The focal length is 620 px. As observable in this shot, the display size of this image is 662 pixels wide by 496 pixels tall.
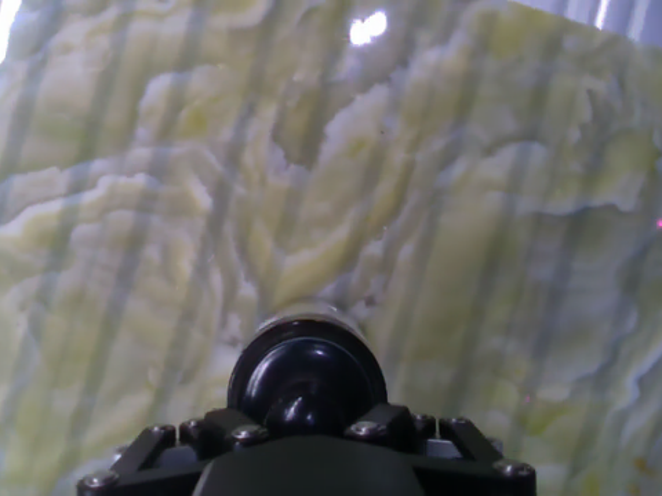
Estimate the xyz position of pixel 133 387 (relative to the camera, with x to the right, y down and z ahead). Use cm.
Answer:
(-11.2, 7.9, 35.1)

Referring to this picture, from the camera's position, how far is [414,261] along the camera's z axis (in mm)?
357

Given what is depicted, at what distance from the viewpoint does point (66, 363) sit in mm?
349

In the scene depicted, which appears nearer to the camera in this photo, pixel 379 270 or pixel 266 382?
pixel 266 382

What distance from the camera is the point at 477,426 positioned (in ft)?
1.180

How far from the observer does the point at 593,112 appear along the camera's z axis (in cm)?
36.1

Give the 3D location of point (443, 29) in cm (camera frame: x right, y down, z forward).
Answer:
(6.4, -12.5, 35.6)

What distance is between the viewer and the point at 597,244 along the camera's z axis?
0.361m

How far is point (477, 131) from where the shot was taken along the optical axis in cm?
35.8

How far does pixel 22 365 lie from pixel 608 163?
1.153 feet

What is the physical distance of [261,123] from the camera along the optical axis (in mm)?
352

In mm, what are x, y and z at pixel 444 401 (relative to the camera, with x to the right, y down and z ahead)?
(65, 88, 359)

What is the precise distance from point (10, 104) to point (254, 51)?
0.140 meters

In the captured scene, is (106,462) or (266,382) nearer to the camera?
(266,382)

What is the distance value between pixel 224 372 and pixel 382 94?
0.599 feet

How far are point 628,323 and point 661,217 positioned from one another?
0.064 m

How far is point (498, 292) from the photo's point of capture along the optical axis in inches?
14.15

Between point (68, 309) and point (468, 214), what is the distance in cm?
23.3

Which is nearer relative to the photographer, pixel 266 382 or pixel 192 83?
pixel 266 382

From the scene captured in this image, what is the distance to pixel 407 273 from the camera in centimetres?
35.7

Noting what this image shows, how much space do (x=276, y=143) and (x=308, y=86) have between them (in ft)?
0.123
